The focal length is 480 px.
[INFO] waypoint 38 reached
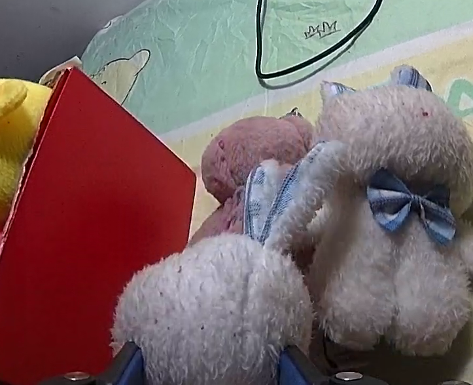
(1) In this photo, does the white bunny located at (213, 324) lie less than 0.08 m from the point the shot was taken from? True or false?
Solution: false
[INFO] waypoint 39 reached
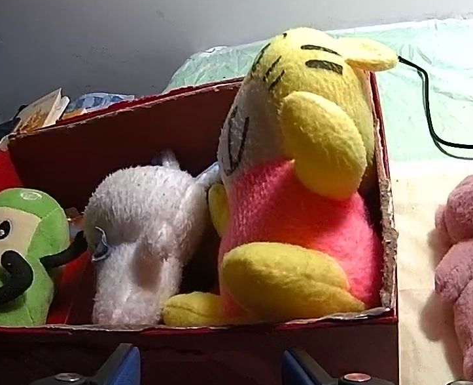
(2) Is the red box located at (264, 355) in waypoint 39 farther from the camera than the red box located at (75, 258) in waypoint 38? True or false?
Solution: false
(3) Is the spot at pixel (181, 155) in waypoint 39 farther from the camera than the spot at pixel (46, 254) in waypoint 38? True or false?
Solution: true
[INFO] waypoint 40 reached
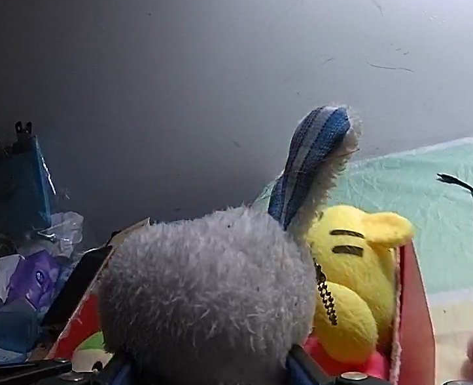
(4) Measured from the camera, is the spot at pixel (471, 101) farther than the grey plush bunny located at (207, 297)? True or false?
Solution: true
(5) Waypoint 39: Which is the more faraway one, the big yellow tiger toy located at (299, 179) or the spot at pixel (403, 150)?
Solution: the spot at pixel (403, 150)
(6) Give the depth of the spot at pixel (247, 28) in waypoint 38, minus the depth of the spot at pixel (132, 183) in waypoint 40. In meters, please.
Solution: -0.480 m
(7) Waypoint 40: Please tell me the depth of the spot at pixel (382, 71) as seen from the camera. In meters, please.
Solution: 0.657 m
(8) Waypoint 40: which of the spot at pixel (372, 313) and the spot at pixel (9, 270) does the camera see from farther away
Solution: the spot at pixel (9, 270)
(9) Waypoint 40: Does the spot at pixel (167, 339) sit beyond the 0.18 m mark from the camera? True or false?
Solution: false
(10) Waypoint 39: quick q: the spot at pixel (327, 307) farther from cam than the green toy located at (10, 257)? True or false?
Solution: false
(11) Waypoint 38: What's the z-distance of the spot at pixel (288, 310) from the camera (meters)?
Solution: 0.128 m
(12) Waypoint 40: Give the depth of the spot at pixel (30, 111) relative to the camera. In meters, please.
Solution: 0.930 m
